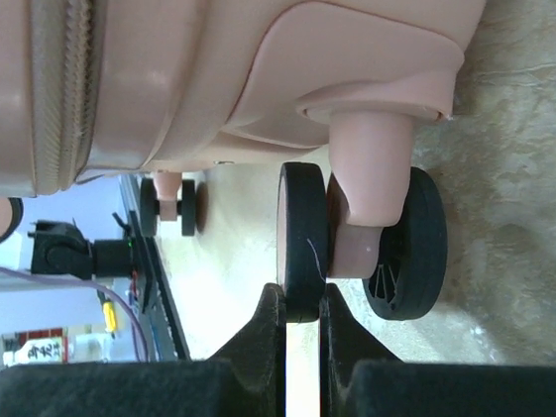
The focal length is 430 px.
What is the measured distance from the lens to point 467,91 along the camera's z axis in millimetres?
139

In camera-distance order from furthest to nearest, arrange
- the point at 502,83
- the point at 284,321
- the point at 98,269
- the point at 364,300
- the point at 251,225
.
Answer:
1. the point at 98,269
2. the point at 251,225
3. the point at 364,300
4. the point at 502,83
5. the point at 284,321

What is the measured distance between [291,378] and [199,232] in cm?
37.0

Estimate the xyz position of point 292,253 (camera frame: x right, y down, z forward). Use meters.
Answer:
(0.004, 0.013, 0.123)

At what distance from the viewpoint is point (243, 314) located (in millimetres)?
321

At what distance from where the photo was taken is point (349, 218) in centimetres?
12.5

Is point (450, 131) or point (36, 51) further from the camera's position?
point (450, 131)

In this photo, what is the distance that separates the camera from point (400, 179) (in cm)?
12.4

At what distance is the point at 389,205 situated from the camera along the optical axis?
0.404ft

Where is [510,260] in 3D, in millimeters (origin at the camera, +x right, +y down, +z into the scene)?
(69, 15, 122)

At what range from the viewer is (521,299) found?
4.68 inches

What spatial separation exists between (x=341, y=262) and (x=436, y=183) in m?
0.049

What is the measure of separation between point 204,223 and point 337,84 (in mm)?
321

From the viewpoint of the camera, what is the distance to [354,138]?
0.392ft

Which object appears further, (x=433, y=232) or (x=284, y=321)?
(x=433, y=232)

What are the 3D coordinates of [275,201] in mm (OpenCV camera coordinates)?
(-1, -4, 272)

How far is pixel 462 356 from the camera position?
0.138 meters

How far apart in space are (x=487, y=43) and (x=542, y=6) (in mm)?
18

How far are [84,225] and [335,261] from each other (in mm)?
923

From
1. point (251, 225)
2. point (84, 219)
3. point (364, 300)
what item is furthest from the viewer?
point (84, 219)

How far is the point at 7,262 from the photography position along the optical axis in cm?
61.0

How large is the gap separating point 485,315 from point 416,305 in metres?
0.021
